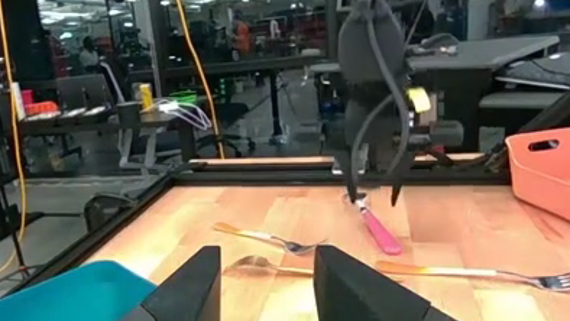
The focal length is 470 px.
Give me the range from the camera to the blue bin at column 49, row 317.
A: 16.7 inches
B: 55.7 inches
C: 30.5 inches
A
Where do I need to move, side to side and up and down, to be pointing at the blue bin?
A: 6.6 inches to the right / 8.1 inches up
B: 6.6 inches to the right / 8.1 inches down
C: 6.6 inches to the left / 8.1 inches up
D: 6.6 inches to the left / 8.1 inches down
D
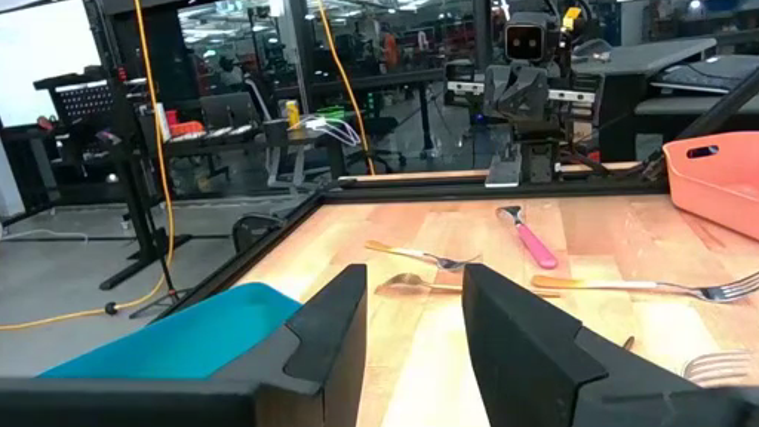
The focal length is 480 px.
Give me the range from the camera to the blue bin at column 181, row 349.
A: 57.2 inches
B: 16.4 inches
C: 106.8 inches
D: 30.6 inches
B
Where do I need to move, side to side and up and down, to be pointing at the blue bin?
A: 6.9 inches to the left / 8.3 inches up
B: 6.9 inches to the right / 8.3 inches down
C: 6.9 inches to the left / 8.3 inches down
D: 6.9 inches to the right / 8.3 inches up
C
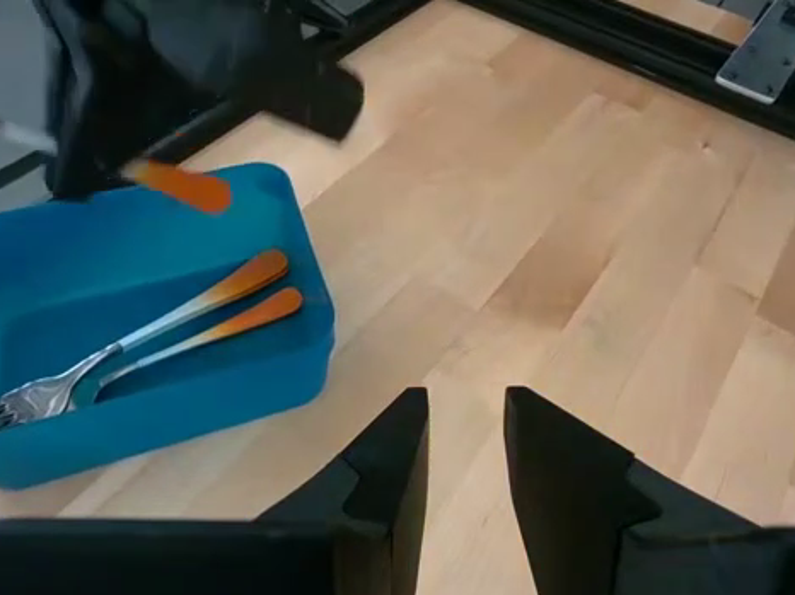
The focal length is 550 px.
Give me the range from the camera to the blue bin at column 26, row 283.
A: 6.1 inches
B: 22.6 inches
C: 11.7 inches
C
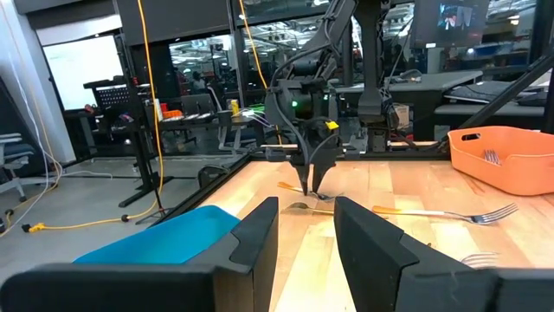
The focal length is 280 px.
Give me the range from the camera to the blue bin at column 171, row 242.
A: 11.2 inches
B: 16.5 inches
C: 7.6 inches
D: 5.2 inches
B
